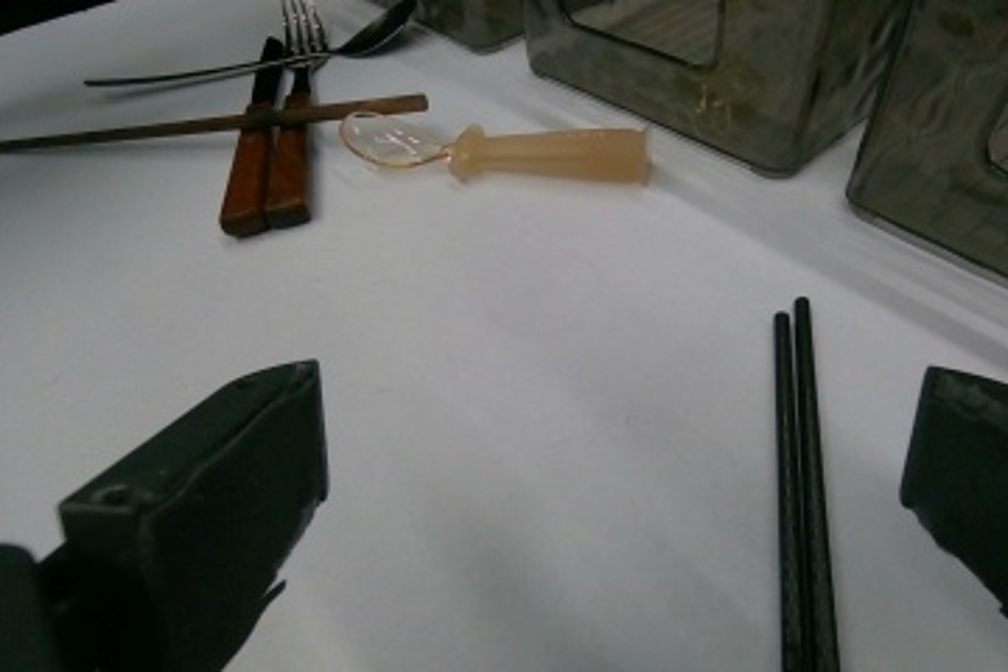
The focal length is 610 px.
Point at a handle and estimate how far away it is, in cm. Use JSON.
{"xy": [597, 155], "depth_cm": 22.8}
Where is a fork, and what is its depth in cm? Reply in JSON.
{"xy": [287, 205], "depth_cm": 23.1}
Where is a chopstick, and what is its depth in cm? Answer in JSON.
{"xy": [805, 553], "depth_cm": 13.2}
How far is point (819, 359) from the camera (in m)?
0.168
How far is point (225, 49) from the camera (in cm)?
36.9
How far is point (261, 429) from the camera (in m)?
0.069
